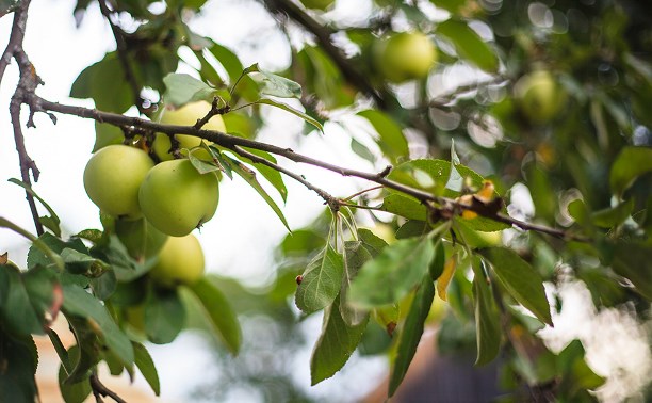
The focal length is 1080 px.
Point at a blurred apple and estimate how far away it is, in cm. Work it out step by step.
Pixel: (405, 57)
Opposite edges: (374, 61), (436, 51)
Apparent size = √((436 − 374)² + (61 − 51)²) = 63 px
Physical size ≈ 6.9 cm
Distance = focal length × physical size / apparent size = 1080 × 6.9 / 63 = 118.3 cm
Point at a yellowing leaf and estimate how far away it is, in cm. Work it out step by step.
Pixel: (445, 277)
Opposite edges: (439, 296), (454, 256)
Apparent size = √((454 − 439)² + (296 − 256)²) = 43 px
Physical size ≈ 3.0 cm
Distance = focal length × physical size / apparent size = 1080 × 3.0 / 43 = 75.3 cm
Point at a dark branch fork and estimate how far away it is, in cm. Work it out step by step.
Pixel: (288, 154)
Opposite edges: (32, 98), (577, 239)
Apparent size = √((577 − 32)² + (239 − 98)²) = 563 px
Physical size ≈ 34.7 cm
Distance = focal length × physical size / apparent size = 1080 × 34.7 / 563 = 66.6 cm
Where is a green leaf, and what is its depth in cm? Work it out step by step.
Pixel: (411, 331)
Opposite edges: (390, 396), (429, 242)
Apparent size = √((429 − 390)² + (396 − 242)²) = 159 px
Physical size ≈ 9.7 cm
Distance = focal length × physical size / apparent size = 1080 × 9.7 / 159 = 65.9 cm
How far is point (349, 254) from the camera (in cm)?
69.0
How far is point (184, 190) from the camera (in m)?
0.707
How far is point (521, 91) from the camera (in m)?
1.358
